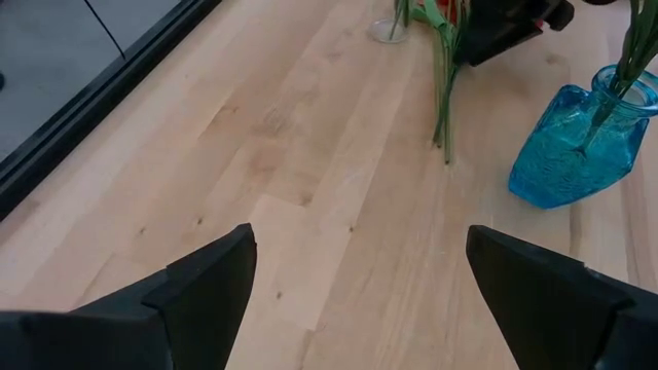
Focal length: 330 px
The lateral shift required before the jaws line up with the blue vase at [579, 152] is 180 millimeters right.
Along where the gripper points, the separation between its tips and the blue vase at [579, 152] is 152 millimeters.
